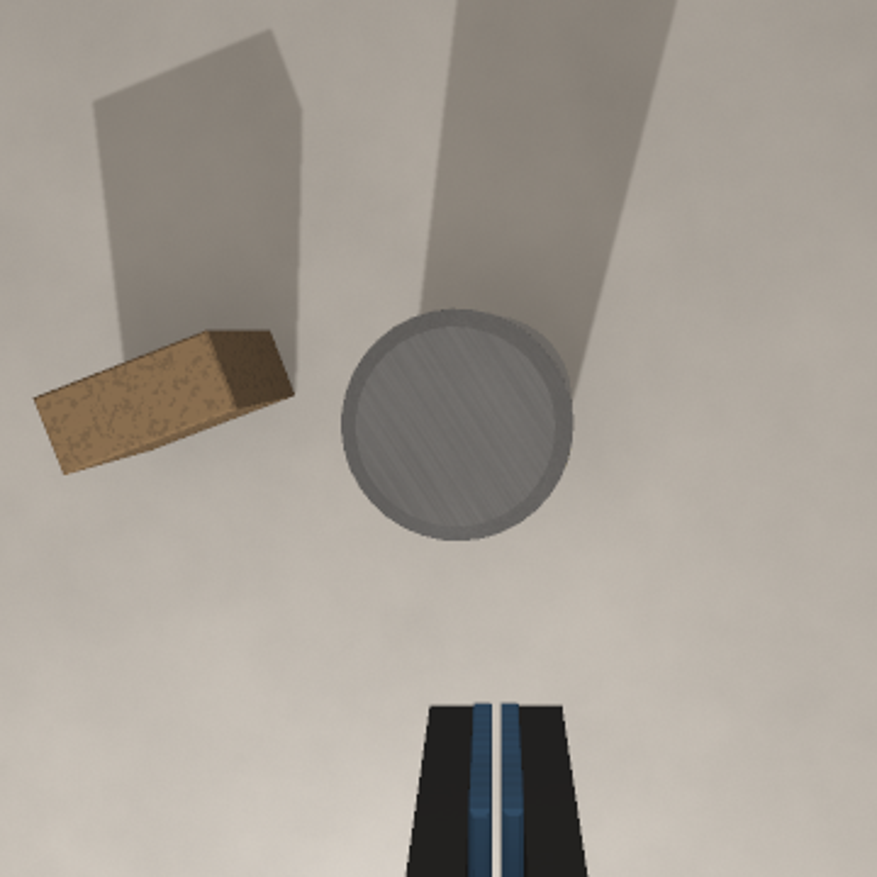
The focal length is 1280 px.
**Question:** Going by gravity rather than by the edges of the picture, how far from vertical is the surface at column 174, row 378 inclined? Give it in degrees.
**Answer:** 90 degrees

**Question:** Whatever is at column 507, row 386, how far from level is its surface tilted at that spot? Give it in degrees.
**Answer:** 0 degrees

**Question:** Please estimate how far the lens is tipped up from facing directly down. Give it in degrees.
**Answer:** 7 degrees

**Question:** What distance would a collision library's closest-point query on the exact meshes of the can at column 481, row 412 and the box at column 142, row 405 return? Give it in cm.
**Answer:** 3.8 cm

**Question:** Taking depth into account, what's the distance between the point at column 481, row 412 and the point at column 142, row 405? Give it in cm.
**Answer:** 11.3 cm

